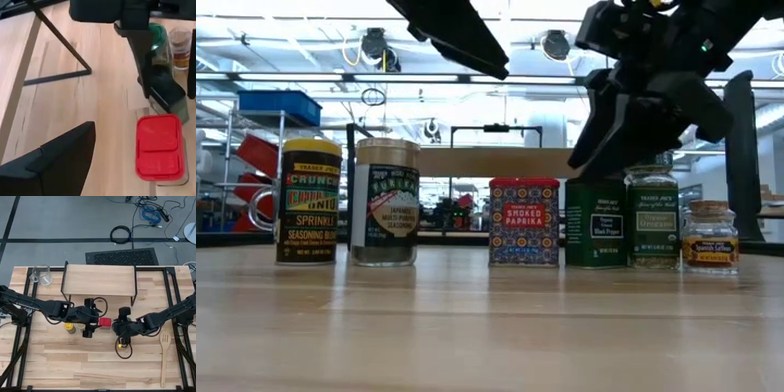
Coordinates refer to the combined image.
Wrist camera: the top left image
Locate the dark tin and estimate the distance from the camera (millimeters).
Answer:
(165, 94), 222 millimeters

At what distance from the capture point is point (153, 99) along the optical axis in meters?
0.234

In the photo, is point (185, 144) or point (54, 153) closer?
point (54, 153)

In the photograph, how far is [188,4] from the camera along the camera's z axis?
0.120 meters

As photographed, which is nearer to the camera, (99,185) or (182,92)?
(182,92)

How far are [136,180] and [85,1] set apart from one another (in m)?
0.225

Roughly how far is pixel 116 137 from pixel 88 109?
7.4 cm

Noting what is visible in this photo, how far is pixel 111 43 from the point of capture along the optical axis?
1.330ft

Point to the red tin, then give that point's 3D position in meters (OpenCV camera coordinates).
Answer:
[158,147], at (0.060, 0.049, 0.202)

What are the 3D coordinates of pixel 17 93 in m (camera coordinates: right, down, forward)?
(-0.080, -0.005, 0.233)

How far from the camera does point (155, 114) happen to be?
0.304m

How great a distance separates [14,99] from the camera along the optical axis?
229 millimetres

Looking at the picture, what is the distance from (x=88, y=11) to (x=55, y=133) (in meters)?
0.250

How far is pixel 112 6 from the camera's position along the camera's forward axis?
6.21 inches

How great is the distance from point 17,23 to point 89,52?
160mm

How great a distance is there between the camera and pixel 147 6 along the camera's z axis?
0.167m

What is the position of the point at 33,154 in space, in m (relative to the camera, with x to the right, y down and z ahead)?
(-0.021, 0.019, 0.076)

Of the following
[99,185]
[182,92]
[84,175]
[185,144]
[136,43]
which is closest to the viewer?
[84,175]

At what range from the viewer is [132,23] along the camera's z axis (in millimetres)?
167
